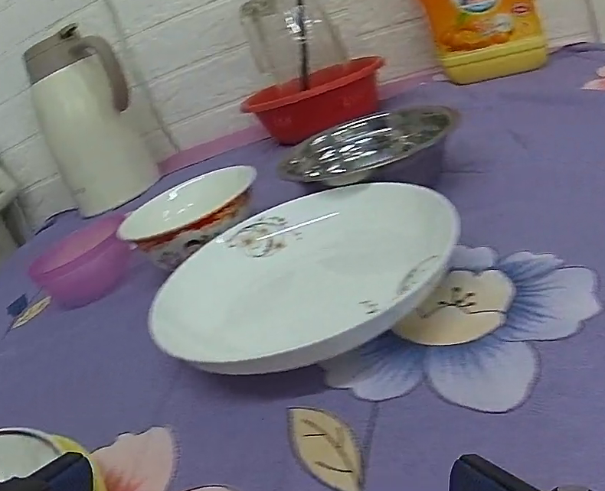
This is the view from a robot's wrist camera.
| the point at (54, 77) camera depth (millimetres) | 668 |
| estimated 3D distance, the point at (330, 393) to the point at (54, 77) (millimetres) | 609 |
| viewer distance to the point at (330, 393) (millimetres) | 243 |
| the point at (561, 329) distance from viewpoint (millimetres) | 226 |
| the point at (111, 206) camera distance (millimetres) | 725 |
